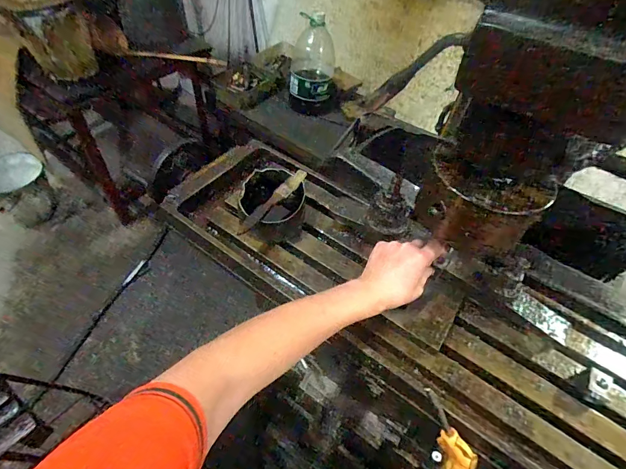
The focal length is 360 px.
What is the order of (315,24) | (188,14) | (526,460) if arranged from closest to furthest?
1. (526,460)
2. (315,24)
3. (188,14)

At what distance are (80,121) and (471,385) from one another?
0.516 m

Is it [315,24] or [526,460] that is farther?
[315,24]

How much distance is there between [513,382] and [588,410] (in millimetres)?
83

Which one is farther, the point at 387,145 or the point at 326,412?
the point at 387,145

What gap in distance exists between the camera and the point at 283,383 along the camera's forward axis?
595 mm

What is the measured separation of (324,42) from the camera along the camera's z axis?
1371 mm

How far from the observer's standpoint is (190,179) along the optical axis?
0.637 meters

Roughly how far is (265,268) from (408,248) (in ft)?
0.685

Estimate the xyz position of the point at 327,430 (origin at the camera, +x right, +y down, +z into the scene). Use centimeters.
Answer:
(2.2, 31.4, 57.9)

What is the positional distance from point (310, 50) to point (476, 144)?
3.780 ft

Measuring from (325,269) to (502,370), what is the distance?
263 millimetres

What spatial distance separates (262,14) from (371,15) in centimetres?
67.0

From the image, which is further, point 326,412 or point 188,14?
point 188,14

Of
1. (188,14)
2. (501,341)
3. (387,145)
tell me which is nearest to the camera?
(501,341)

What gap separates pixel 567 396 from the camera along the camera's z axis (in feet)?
1.490

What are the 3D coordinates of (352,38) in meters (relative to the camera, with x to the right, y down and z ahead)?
(0.181, -0.914, 1.666)

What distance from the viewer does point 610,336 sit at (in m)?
0.515

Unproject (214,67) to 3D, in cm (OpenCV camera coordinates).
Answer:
(-38.3, -65.0, 136.7)

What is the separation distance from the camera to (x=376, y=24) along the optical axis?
1.577 meters

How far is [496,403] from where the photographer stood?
443 mm

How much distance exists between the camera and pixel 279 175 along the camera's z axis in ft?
1.920

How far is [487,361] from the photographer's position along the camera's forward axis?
0.473 m
